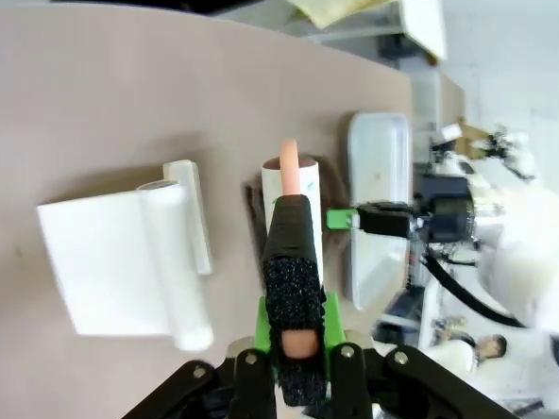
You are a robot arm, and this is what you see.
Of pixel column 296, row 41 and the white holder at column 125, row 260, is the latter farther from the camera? nope
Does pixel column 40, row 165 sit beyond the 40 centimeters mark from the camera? nope
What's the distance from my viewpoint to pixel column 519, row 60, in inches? 99.3 inches
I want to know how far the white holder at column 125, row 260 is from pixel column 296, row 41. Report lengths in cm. 34.6 centimeters
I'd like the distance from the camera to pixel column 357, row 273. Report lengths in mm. 637 millimeters
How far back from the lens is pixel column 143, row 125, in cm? 25.6 centimeters
